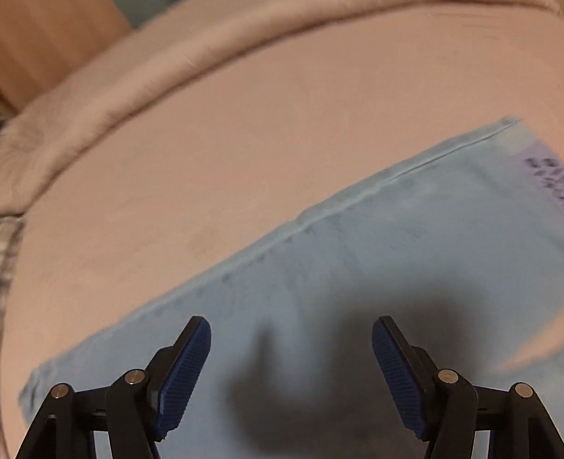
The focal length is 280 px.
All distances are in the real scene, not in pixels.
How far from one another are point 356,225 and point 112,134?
1.941 feet

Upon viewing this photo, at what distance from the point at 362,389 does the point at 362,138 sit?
8.58 inches

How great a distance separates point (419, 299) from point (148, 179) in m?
0.364

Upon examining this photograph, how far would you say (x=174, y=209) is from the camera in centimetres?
31.2

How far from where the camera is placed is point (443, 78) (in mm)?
264

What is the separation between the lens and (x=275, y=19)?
0.399 meters

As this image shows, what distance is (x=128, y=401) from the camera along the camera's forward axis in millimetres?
60

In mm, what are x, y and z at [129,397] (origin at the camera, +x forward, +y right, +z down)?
(62, -44, 47)

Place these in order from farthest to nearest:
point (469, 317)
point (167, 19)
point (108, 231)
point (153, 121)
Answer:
point (167, 19) > point (153, 121) > point (108, 231) > point (469, 317)

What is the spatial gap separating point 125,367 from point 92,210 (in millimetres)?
296

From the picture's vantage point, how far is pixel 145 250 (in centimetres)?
29.8

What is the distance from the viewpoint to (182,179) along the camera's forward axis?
33.5 centimetres

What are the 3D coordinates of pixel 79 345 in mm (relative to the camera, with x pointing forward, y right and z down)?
(273, -259, 142)

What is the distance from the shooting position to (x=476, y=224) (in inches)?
6.96

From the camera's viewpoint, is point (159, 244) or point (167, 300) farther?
point (159, 244)

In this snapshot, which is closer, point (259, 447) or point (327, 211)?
point (259, 447)

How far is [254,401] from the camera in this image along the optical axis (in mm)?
176

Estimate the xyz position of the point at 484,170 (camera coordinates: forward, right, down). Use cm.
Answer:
(19.3, 17.0, -5.2)

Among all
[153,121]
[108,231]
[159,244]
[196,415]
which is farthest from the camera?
[153,121]

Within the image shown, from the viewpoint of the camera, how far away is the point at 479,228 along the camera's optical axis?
0.175 metres

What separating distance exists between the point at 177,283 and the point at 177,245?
0.043 metres

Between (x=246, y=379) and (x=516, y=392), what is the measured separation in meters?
0.175

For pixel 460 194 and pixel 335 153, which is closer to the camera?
pixel 460 194
